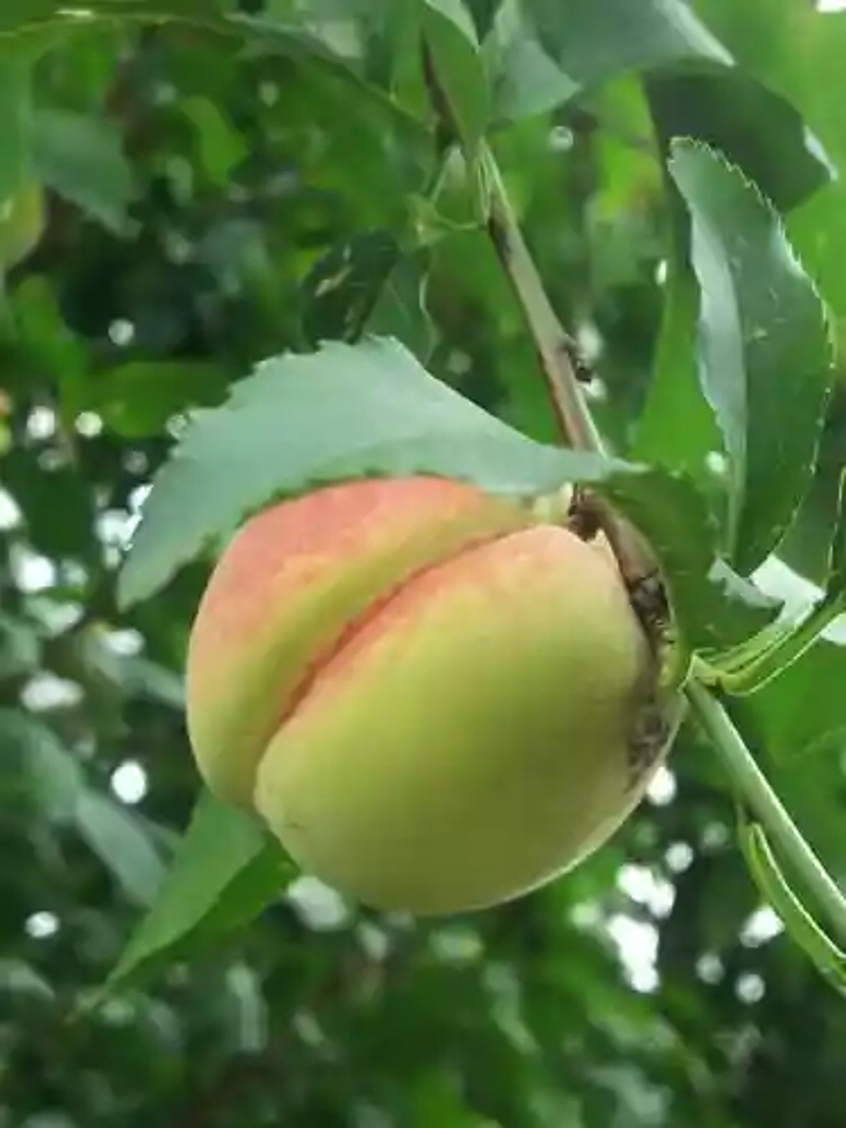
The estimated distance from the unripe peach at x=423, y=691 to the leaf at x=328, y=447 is 5.5 cm.
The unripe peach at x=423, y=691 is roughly 5.1 cm across.
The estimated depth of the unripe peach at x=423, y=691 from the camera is 39.6 cm.
